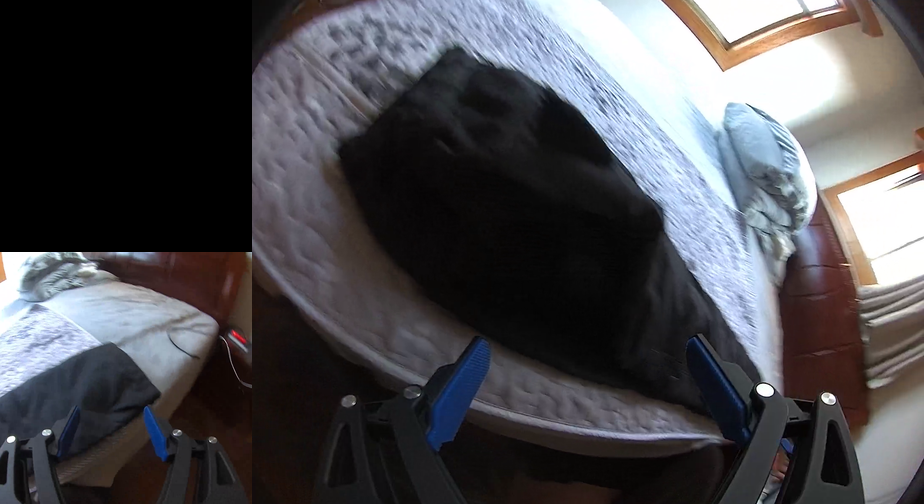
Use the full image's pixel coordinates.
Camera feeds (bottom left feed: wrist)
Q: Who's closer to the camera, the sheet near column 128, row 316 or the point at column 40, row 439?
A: The point at column 40, row 439.
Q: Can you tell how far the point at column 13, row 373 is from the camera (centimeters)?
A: 26.6 cm.
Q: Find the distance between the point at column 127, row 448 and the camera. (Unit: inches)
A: 9.5 in.
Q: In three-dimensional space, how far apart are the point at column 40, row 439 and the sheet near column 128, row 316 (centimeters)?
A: 48.2 cm.
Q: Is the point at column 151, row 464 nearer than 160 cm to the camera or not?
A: Yes.
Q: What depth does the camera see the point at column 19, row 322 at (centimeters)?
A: 48.1 cm.
